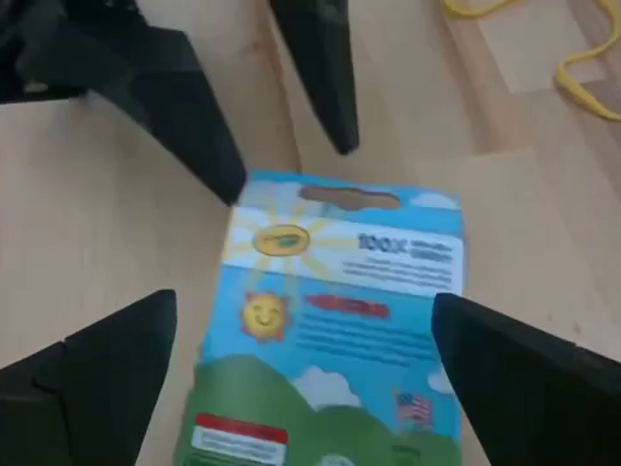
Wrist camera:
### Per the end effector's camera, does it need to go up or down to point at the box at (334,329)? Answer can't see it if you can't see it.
down

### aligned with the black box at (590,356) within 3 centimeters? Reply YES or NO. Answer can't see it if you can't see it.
can't see it

